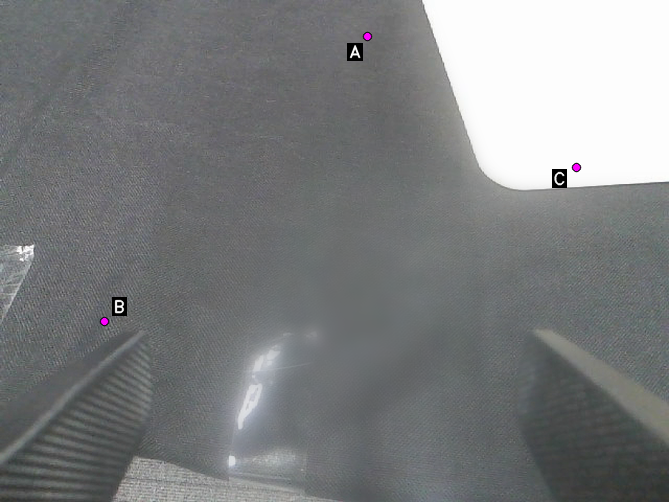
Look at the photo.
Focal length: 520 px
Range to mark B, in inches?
13.7 inches

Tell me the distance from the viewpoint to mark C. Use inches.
17.3 inches

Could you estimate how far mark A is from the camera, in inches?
20.6 inches

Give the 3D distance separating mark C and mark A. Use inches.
9.3 inches

